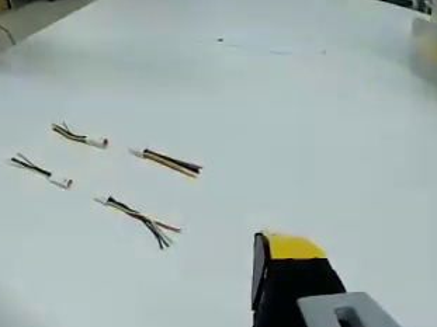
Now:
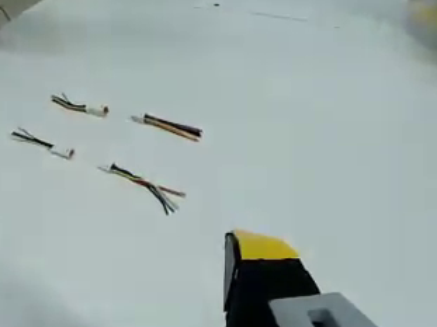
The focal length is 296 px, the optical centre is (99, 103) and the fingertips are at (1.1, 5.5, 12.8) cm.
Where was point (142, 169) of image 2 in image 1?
[138, 203]
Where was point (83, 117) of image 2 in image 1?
[83, 147]
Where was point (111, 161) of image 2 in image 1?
[109, 193]
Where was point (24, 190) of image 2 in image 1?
[19, 216]
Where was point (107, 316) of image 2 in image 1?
out of view
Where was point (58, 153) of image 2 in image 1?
[56, 182]
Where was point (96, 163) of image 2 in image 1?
[93, 194]
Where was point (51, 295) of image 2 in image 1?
[40, 322]
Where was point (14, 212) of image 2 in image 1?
[7, 236]
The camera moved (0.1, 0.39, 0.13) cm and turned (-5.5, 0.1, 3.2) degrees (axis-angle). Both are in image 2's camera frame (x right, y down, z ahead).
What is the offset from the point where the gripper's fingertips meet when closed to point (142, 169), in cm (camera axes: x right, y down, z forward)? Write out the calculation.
Match in image 1: (138, 203)
Lens distortion: small
Corrected for the turn = (138, 203) rotated by (5.5, -0.1, -3.2) degrees = (141, 170)
Shift in x = 141 − 142 = -1 px, too small to triangulate
Depth ≈ 27.9 cm
Right of the camera = (x − centre x) × depth ÷ focal length = (142 − 99) × 27.9 ÷ 296 = 4.1 cm
Down from the camera = (y − centre y) × depth ÷ focal length = (169 − 103) × 27.9 ÷ 296 = 6.2 cm
From the fingertips = (right, down, depth) − fingertips = (4.1, 6.2, 27.9) − (1.1, 5.5, 12.8) = (3.0, 0.7, 15.1) cm
Between the fingers? no
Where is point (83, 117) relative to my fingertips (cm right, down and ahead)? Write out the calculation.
Match in image 1: (83, 147)
Lens distortion: small
Corrected for the turn = (83, 147) rotated by (5.5, -0.1, -3.2) degrees = (84, 119)
Shift in y = 119 − 117 = 2 px, too small to triangulate
Depth ≈ 36.1 cm
Right of the camera = (x − centre x) × depth ÷ focal length = (83 − 99) × 36.1 ÷ 296 = -2.0 cm
Down from the camera = (y − centre y) × depth ÷ focal length = (117 − 103) × 36.1 ÷ 296 = 1.7 cm
From the fingertips = (right, down, depth) − fingertips = (-2.0, 1.7, 36.1) − (1.1, 5.5, 12.8) = (-3.1, -3.8, 23.3) cm
Between the fingers? no
